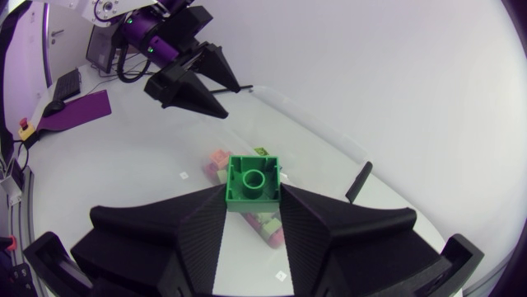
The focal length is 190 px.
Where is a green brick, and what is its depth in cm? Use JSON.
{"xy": [253, 176], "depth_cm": 11.3}
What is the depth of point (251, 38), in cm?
71.9
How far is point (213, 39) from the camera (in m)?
0.882
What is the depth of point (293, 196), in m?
0.080
